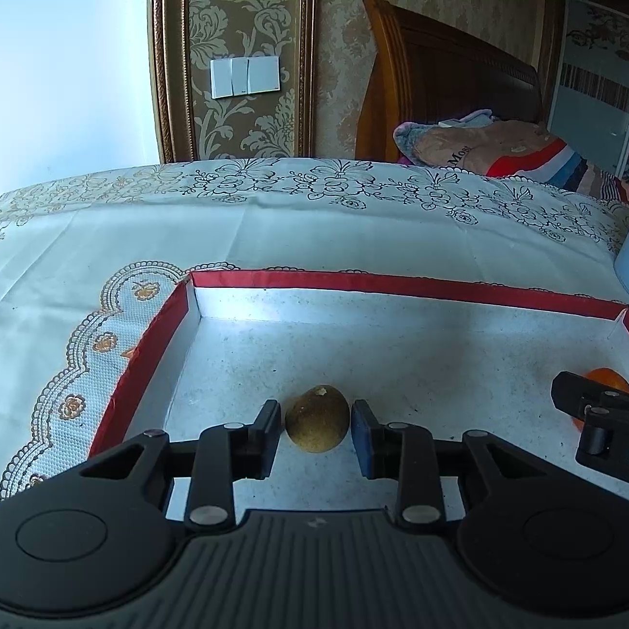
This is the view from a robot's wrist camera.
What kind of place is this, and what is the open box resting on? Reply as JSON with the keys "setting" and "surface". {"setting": "indoor room, apparently a bedroom", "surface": "pale cloth with floral decoration"}
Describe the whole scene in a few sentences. A black two-fingered gripper is holding a small round brownish object over a shallow white box with red edges. The box rests on a pale cloth with floral patterns and a lacy border. Behind it are a wooden headboard, some folded fabric and a wall with patterned covering and white switches.
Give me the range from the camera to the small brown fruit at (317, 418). The small brown fruit at (317, 418) lies at roughly 14.5 cm from the camera.
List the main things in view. Gripper, round brownish object, red-edged white box, orange object, floral cloth, wooden headboard, folded fabric, wall switches
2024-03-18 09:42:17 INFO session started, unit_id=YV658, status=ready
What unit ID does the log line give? YV658
